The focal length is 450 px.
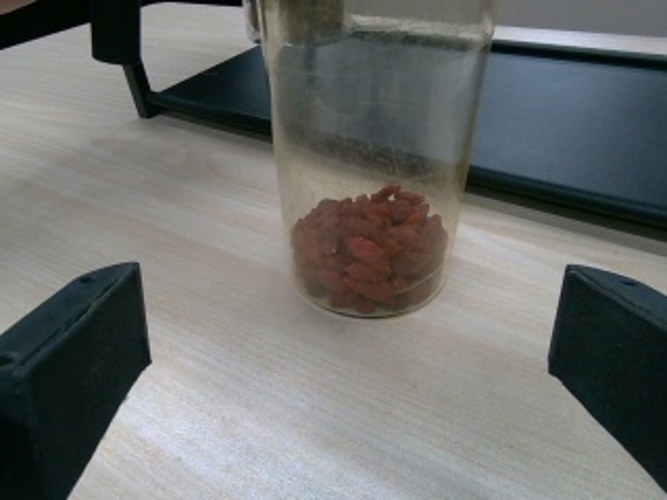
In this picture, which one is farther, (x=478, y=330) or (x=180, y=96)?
(x=180, y=96)

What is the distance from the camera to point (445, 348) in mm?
155

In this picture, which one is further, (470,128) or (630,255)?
(630,255)

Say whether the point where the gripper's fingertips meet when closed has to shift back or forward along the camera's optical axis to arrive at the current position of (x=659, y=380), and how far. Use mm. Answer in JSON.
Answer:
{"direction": "back", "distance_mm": 40}

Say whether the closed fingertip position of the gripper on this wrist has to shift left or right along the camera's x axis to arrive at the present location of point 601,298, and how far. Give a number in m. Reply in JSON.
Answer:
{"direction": "right", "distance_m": 0.046}

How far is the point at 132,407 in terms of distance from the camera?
0.139m

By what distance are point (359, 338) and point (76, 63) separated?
41.8 centimetres

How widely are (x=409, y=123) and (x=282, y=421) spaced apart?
9.4cm

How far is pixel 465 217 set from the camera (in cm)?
21.2

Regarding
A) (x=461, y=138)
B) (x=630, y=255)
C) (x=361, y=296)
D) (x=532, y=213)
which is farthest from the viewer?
(x=532, y=213)

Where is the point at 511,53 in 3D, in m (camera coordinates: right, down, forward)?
(0.137, -0.152, 0.356)

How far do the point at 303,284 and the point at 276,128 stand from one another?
60 millimetres

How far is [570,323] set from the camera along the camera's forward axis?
3.65 inches

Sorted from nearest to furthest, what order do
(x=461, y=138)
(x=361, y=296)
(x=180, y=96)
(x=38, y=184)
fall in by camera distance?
(x=461, y=138), (x=361, y=296), (x=38, y=184), (x=180, y=96)

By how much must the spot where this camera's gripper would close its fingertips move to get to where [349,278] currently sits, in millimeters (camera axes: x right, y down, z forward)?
(3, 3, 43)

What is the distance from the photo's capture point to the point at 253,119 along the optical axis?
268 mm

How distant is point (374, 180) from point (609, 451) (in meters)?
0.099

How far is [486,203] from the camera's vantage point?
220 millimetres

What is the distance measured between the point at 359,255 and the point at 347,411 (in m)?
0.049

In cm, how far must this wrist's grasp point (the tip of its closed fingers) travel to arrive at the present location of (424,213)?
4.5

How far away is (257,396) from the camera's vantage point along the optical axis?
14.2 cm

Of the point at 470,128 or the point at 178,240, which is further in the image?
the point at 178,240

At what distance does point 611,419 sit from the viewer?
0.083 m

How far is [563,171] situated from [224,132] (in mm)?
197

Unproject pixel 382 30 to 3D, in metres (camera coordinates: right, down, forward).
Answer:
(0.012, -0.053, 0.110)

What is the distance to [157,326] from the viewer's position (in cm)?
16.5

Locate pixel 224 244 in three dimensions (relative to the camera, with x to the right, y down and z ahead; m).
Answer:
(-0.049, -0.002, 0.201)
